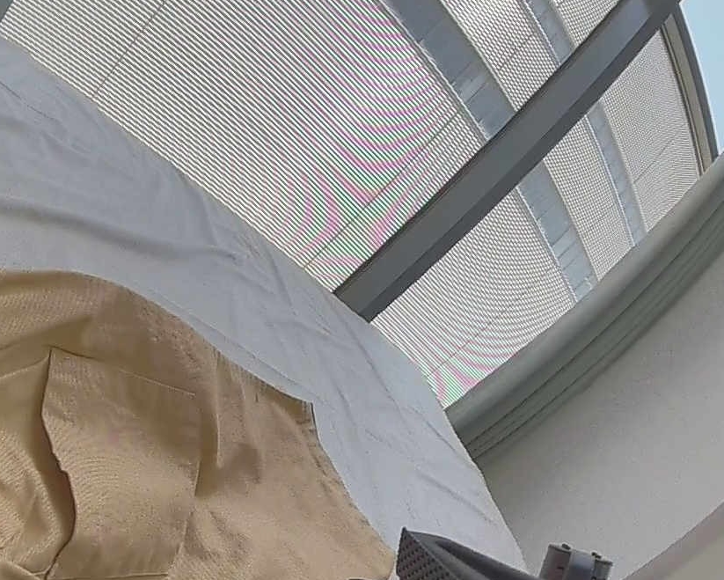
(1) What distance is point (181, 461) from the camera at? Reply in plain English.
Solution: The camera is separated from point (181, 461) by 275 mm.
(2) Can you tell me which is farther away, point (195, 157) or point (572, 301)? Reply in plain English.
Solution: Between point (195, 157) and point (572, 301), the more distant from the lens is point (572, 301).
(3) Depth reading at point (566, 478)? Reply in plain English.
Solution: Point (566, 478) appears at a camera distance of 1936 mm.
(4) depth check: point (4, 492) beyond point (198, 329)?
Solution: no
